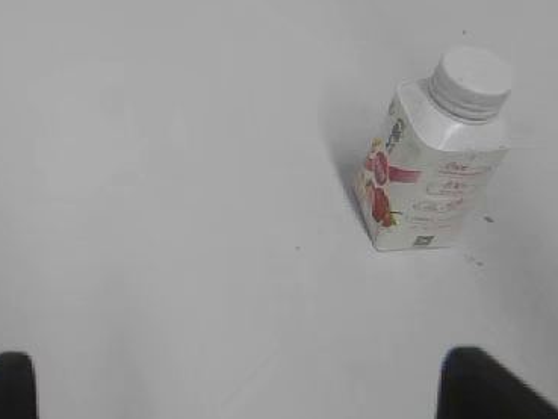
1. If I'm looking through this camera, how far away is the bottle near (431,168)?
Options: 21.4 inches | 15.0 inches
15.0 inches
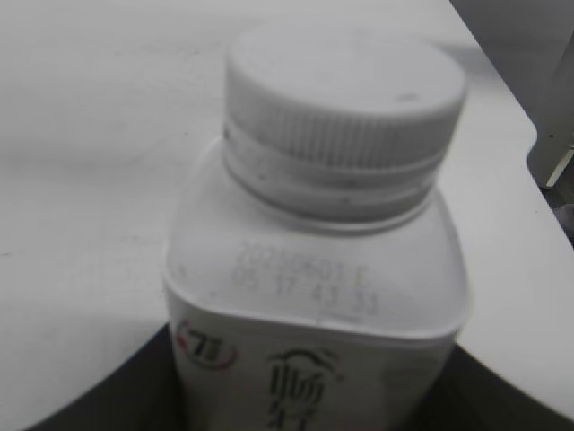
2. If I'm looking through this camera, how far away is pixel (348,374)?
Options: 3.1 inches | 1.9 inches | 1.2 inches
3.1 inches
